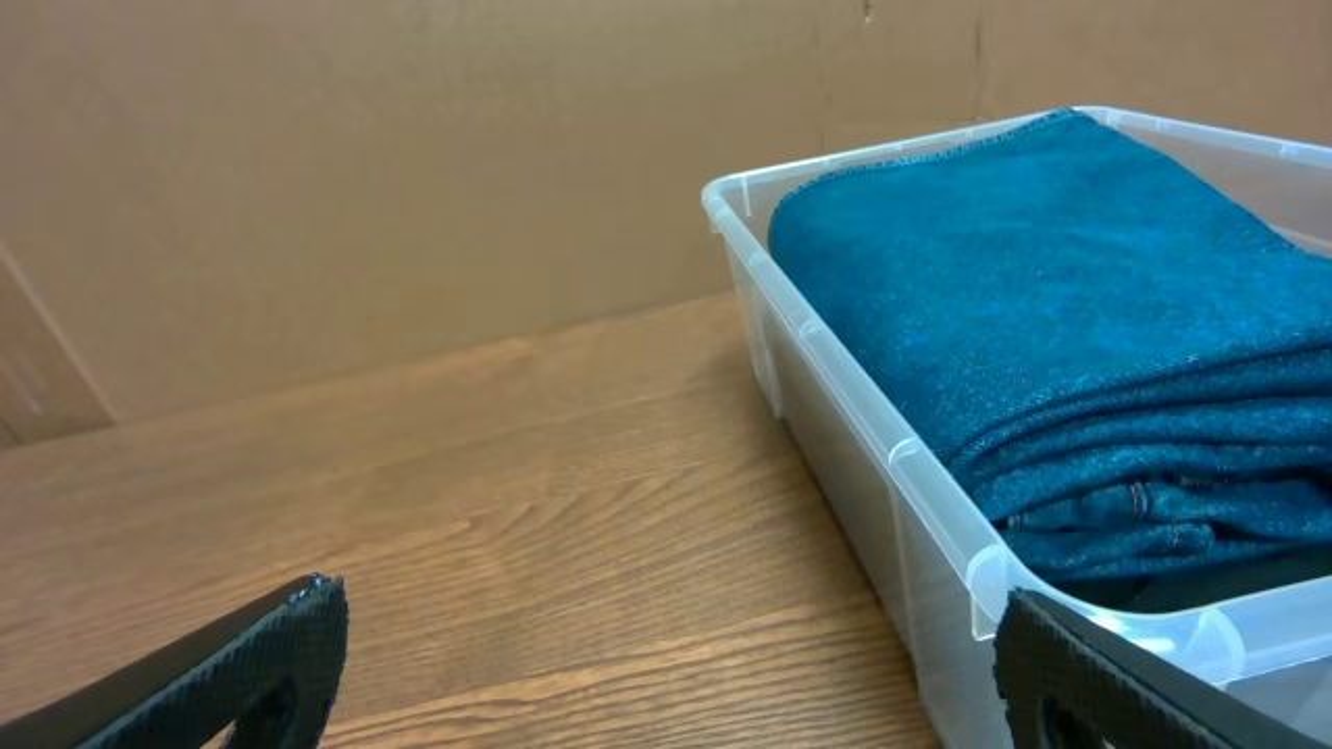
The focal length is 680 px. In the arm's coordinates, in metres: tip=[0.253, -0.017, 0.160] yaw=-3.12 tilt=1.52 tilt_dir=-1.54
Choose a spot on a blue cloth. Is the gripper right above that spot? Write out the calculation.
Blue cloth: at (1074, 311)
Going straight down, the gripper lands: below the picture
Offset right in the picture: about 0.138 m
Offset up in the picture: about 0.152 m
Picture right, in the arm's axes = (cos(yaw), sin(yaw)) = (cos(-3.12), sin(-3.12)) = (-1.000, -0.022)
Picture up, in the arm's axes = (-sin(yaw), cos(yaw)) = (0.022, -1.000)
Move = offset right * picture right + offset up * picture up = 0.138 * (-1.000, -0.022) + 0.152 * (0.022, -1.000) = (-0.135, -0.155) m
Target = tip + move = (0.253, -0.017) + (-0.135, -0.155) = (0.118, -0.172) m
Length of the move = sqrt((-0.135)^2 + (-0.155)^2) = 0.206 m
Lined up (within 0.02 m)? 0.206 >= 0.02, so no
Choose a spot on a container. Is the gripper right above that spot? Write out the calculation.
Container: at (937, 533)
Going straight down, the gripper lands: below the picture
Offset right in the picture: about 0.058 m
Offset up in the picture: about 0.055 m
Picture right, in the arm's axes = (cos(yaw), sin(yaw)) = (cos(-3.12), sin(-3.12)) = (-1.000, -0.022)
Picture up, in the arm's axes = (-sin(yaw), cos(yaw)) = (0.022, -1.000)
Move = offset right * picture right + offset up * picture up = 0.058 * (-1.000, -0.022) + 0.055 * (0.022, -1.000) = (-0.057, -0.056) m
Target = tip + move = (0.253, -0.017) + (-0.057, -0.056) = (0.196, -0.073) m
Length of the move = sqrt((-0.057)^2 + (-0.056)^2) = 0.080 m
Lined up (within 0.02 m)? 0.080 >= 0.02, so no
